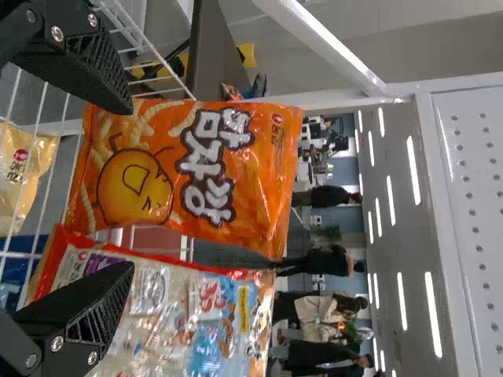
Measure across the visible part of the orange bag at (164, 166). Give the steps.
Actual size ≈ 21.1 cm
Opposite edges: (79, 156), (293, 183)
Size in pixels = √((293 − 79)² + (183 − 156)²) = 216 px
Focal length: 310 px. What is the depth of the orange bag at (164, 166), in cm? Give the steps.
Distance = focal length × actual size ÷ size in pixels = 310 × 21.1 ÷ 216 = 30.3 cm
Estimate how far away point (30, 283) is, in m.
0.25
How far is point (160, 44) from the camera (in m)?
1.93
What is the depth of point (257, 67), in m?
1.89
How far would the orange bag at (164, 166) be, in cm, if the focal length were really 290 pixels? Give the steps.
Distance = focal length × actual size ÷ size in pixels = 290 × 21.1 ÷ 216 = 28.3 cm
